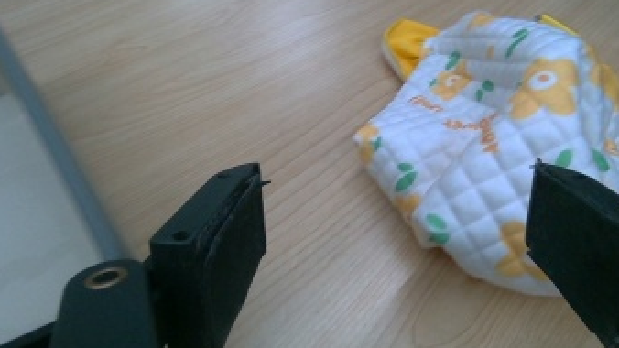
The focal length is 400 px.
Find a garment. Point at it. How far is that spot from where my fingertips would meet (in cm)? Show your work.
Where the fingertips would meet: pixel (389, 193), depth ≈ 11.4 cm
Garment: pixel (508, 147), depth ≈ 16.8 cm
Ahead = object depth - fingertip depth = 16.8 - 11.4 = 5.4 cm
Right of the fingertips ≈ 5.5 cm
Down from the fingertips ≈ -1.6 cm
Total distance = sqrt(ahead^2 + right^2 + down^2) = sqrt(5.4^2 + 5.5^2 + (-1.6)^2) = 7.9 cm
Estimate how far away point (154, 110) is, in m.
0.262
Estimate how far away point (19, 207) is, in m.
0.218
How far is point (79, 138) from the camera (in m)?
0.248
